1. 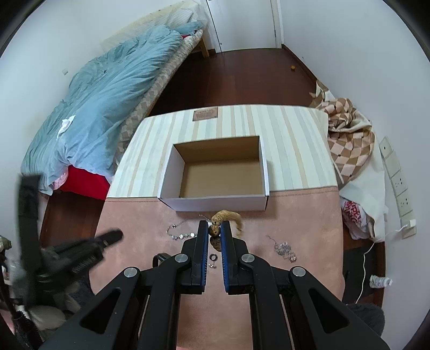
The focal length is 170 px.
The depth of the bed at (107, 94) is 46.1 centimeters.
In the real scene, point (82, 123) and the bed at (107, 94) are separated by 15.5 centimeters, point to point.
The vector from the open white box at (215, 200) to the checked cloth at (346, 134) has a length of 72.6 centimeters.
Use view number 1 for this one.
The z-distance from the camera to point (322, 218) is 25.4 centimeters.
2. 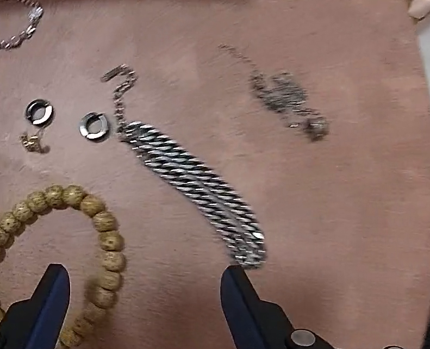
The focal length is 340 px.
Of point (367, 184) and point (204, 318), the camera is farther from point (367, 184).
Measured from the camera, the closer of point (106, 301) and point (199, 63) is point (106, 301).
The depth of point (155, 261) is 14.5 centimeters.
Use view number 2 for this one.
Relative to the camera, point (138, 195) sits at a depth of 14.8 centimeters.
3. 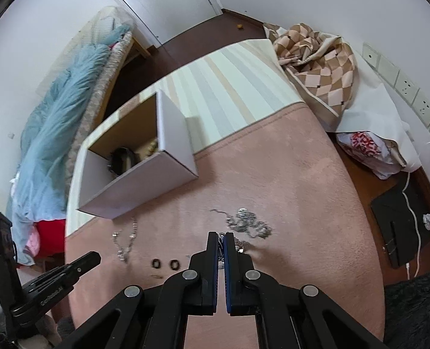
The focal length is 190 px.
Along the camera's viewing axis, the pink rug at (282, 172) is 19.0 centimeters out.
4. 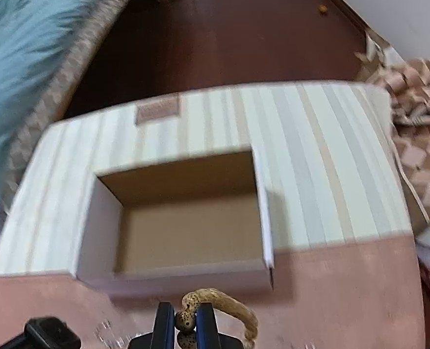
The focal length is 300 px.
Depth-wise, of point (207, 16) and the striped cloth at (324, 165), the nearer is the striped cloth at (324, 165).
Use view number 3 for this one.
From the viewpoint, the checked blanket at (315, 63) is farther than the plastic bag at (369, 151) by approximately 13.9 centimeters.
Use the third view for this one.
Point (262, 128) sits 22.3 centimeters from the camera.
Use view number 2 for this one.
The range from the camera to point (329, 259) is 16.1 centimeters.
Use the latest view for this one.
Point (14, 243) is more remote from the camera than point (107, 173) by 5.4 centimeters.
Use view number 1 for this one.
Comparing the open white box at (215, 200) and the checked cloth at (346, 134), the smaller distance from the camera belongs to the open white box.
